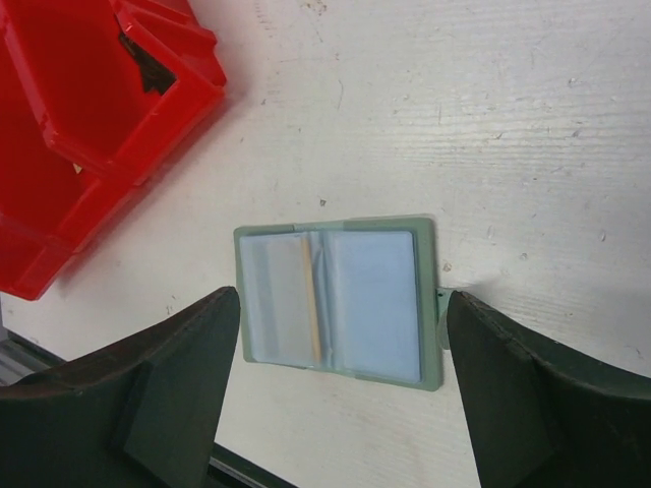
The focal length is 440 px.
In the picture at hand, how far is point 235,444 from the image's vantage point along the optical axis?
379 mm

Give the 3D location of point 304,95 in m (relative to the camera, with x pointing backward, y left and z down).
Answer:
(-0.296, 0.013, -0.100)

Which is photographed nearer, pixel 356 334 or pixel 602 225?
pixel 602 225

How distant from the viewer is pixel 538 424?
76mm

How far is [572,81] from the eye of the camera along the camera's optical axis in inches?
8.06

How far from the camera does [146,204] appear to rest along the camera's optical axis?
0.411m

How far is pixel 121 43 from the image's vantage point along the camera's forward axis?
39.1cm

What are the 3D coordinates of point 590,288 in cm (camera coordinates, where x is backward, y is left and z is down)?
(-21.1, -13.2, 2.2)

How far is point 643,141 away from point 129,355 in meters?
0.221

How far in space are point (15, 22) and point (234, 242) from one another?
23.4 centimetres

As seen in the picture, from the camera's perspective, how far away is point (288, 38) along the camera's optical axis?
29.8 cm

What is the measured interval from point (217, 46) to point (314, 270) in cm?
18.6

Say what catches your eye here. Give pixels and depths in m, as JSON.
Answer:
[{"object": "thin tan strip", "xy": [309, 295], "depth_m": 0.309}]

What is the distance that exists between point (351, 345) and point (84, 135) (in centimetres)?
25.3

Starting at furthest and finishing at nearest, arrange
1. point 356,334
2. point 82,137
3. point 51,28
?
point 51,28, point 82,137, point 356,334

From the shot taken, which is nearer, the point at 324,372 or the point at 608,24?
the point at 608,24

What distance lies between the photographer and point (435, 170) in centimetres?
25.0

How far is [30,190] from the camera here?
1.372ft
